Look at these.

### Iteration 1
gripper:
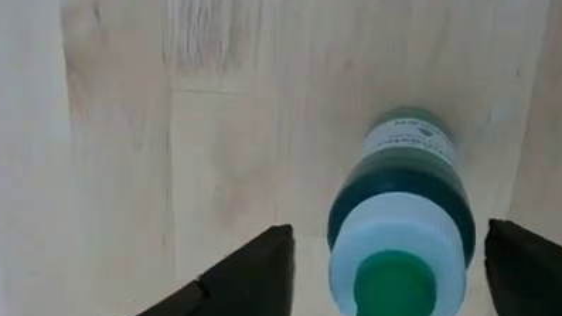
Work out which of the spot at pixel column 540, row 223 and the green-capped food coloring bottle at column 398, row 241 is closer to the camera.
the green-capped food coloring bottle at column 398, row 241
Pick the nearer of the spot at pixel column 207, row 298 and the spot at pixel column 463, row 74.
the spot at pixel column 207, row 298
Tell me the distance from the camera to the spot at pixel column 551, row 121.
16 cm
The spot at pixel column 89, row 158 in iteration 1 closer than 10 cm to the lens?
no

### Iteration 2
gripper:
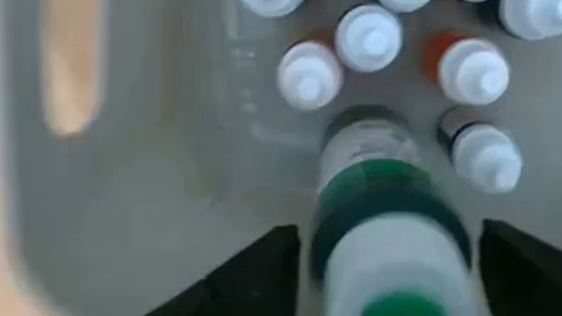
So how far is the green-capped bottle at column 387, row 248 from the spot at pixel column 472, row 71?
6 cm
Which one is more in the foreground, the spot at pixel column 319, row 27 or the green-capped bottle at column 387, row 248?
the green-capped bottle at column 387, row 248
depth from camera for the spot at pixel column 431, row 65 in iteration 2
14 cm
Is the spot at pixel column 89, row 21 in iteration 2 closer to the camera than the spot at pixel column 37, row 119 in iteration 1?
yes
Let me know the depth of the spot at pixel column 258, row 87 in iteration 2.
17 cm
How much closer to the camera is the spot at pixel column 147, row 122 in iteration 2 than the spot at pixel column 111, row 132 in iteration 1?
3 cm
